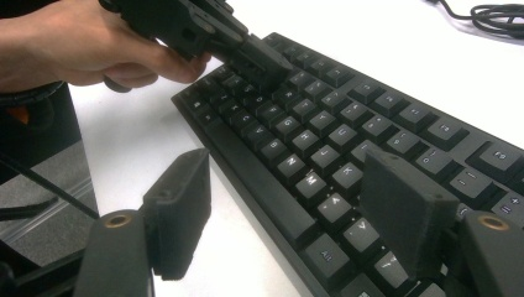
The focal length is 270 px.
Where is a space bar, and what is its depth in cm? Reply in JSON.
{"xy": [289, 217], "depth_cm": 14.6}
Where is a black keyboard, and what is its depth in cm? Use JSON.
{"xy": [288, 139], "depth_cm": 18.3}
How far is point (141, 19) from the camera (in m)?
0.168
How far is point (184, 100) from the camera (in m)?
0.245
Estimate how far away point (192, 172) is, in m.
0.081
